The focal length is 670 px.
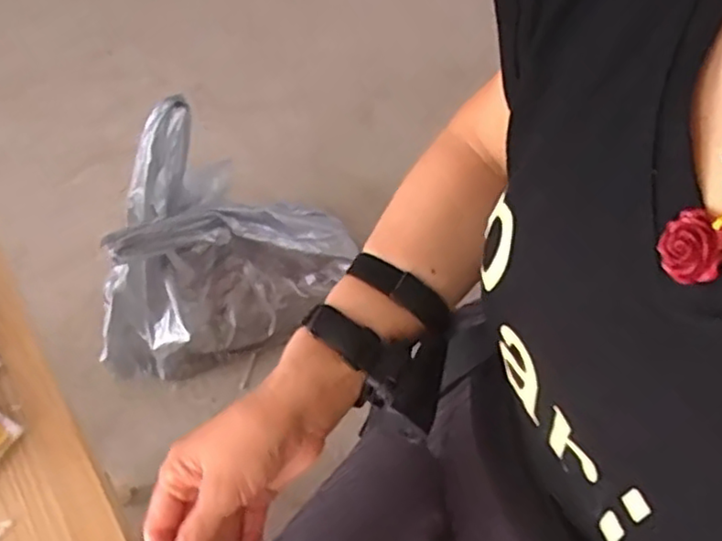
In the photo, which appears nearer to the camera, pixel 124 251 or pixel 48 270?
pixel 124 251

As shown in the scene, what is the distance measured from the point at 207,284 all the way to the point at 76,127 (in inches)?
28.74

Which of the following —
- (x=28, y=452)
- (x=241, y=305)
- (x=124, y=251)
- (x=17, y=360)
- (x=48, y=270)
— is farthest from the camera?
(x=48, y=270)

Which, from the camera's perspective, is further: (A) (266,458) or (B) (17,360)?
(B) (17,360)

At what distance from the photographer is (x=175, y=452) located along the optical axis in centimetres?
42.1

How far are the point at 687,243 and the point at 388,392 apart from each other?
227 millimetres

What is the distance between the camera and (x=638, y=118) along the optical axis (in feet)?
1.083

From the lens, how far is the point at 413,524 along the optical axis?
53.8 cm

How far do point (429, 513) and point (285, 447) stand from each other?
0.188 meters

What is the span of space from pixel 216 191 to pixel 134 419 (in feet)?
1.410

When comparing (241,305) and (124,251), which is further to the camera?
(241,305)

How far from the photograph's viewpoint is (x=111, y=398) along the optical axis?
1396mm

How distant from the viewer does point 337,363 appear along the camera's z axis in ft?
1.384

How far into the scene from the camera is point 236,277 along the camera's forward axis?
112.8cm

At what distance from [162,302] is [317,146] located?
0.662 m

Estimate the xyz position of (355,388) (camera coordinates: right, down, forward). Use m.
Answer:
(-0.004, 0.078, 0.438)

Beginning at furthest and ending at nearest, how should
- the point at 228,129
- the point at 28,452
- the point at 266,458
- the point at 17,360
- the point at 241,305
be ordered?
the point at 228,129 > the point at 241,305 > the point at 17,360 > the point at 28,452 > the point at 266,458

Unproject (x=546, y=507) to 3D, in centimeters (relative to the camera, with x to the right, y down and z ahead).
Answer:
(11.1, 14.2, 40.2)

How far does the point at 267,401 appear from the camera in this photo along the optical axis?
1.336 feet

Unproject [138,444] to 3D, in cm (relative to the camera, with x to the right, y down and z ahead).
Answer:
(-38.8, 30.4, 115.4)

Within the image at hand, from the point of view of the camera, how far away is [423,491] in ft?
1.788

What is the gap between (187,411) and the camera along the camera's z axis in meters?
1.202

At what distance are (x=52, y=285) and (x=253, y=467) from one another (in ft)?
3.690
